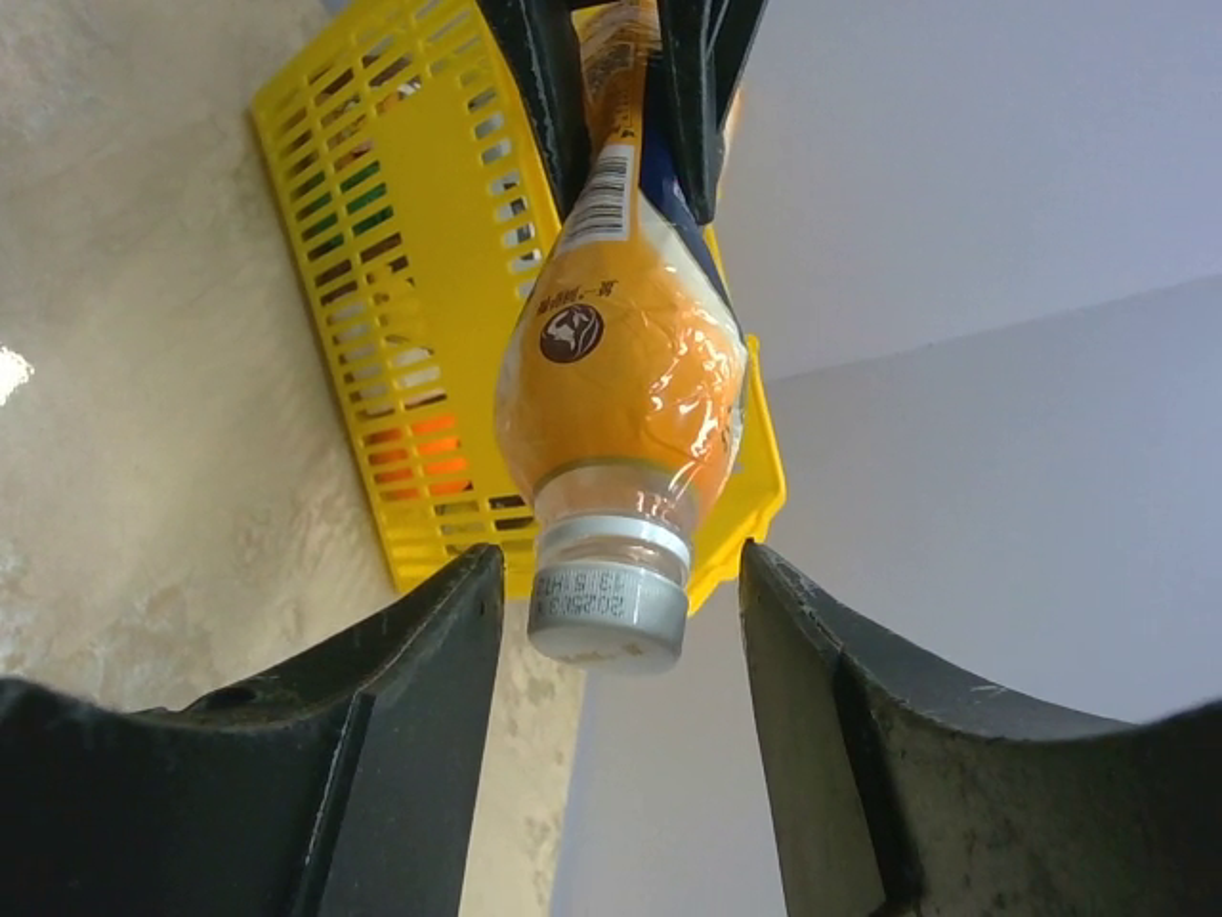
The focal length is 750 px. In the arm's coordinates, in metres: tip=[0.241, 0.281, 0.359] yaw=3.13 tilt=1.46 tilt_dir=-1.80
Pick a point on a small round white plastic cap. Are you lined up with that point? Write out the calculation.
Small round white plastic cap: pixel (604, 616)
Where the gripper would land if it went straight down: (619, 560)
Offset right in the image ~ -0.011 m
Offset up in the image ~ -0.014 m
Image right, in the arm's axes = (cos(yaw), sin(yaw)) = (cos(3.13), sin(3.13)) = (-1.000, 0.012)
Image up, in the arm's axes = (-sin(yaw), cos(yaw)) = (-0.012, -1.000)
Move = offset right * image right + offset up * image up = -0.011 * (-1.000, 0.012) + (-0.014) * (-0.012, -1.000) = (0.011, 0.014) m
Goal = tip + move = (0.241, 0.281) + (0.011, 0.014) = (0.252, 0.295) m
Distance to move = sqrt(0.011**2 + 0.014**2) = 0.018 m
Lined up (within 0.02 m)? 0.018 < 0.02, so yes
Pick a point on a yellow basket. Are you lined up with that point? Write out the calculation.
Yellow basket: pixel (405, 167)
Where the gripper would land if it went straight down: (619, 560)
Offset right in the image ~ 0.112 m (as if seen from straight overhead; perspective puts the point's pixel left of the landing spot)
Offset up in the image ~ 0.323 m
Image right, in the arm's axes = (cos(yaw), sin(yaw)) = (cos(3.13), sin(3.13)) = (-1.000, 0.012)
Image up, in the arm's axes = (-sin(yaw), cos(yaw)) = (-0.012, -1.000)
Move = offset right * image right + offset up * image up = 0.112 * (-1.000, 0.012) + 0.323 * (-0.012, -1.000) = (-0.116, -0.322) m
Goal = tip + move = (0.241, 0.281) + (-0.116, -0.322) = (0.125, -0.041) m
Distance to move = sqrt((-0.116)**2 + (-0.322)**2) = 0.342 m
Lined up (within 0.02 m)? 0.342 >= 0.02, so no
